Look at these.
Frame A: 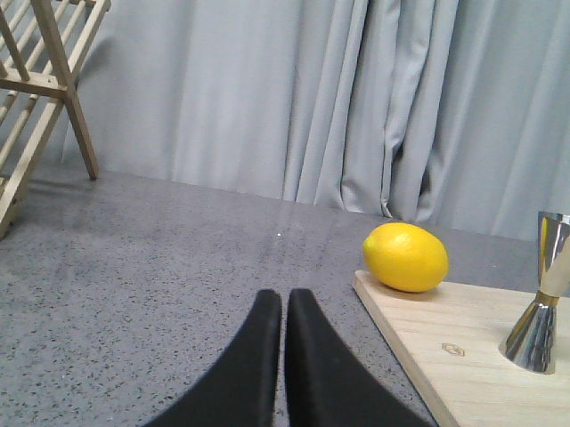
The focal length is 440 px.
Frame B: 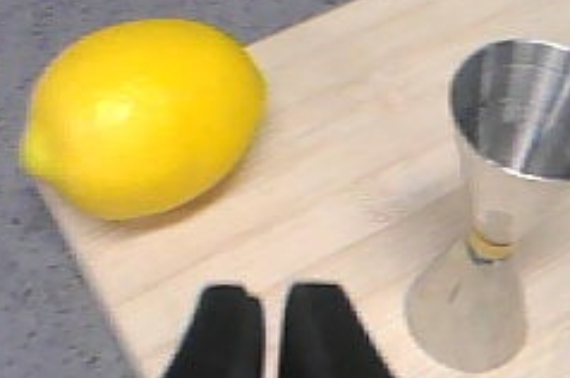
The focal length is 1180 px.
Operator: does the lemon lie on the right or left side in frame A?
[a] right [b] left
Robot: [a]
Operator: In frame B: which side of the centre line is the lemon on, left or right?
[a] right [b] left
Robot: [b]
